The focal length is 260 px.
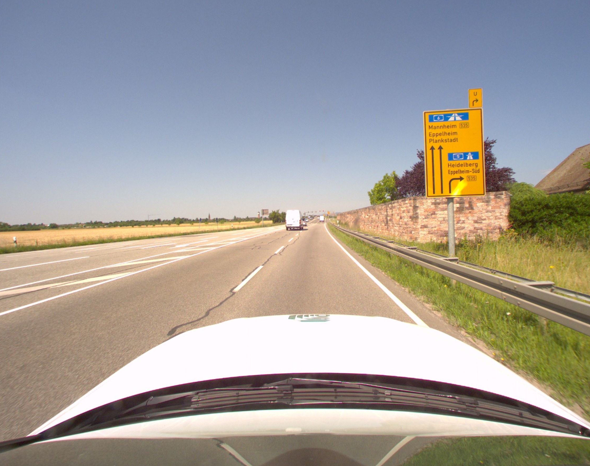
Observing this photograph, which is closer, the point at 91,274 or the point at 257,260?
the point at 91,274

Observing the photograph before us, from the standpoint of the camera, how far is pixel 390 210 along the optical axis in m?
15.8

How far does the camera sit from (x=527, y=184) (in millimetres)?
16045

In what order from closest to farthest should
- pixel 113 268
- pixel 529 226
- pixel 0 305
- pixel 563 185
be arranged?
1. pixel 0 305
2. pixel 113 268
3. pixel 529 226
4. pixel 563 185

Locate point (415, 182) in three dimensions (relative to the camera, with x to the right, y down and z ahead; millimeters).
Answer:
(8379, -3482, 17199)

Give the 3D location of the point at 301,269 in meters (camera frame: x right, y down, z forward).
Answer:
(0.21, 1.08, 7.76)

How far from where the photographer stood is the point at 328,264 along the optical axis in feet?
27.4

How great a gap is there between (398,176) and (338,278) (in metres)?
18.3

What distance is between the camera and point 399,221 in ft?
47.0

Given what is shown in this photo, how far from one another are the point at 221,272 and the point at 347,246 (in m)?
8.18

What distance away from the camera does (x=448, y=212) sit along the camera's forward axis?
1175cm

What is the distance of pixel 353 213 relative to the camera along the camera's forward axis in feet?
95.1

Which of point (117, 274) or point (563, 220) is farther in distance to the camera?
point (563, 220)

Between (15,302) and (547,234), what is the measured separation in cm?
1578

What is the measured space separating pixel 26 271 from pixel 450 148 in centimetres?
1402

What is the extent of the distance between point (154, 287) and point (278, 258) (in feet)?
15.5

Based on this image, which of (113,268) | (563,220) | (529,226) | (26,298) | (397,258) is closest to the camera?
(26,298)

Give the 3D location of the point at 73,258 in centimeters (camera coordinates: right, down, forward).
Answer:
(-918, 101, 1112)

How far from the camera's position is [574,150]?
22.6 metres

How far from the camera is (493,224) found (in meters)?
11.2

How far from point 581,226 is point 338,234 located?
50.4ft

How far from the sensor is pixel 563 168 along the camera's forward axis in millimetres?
22014
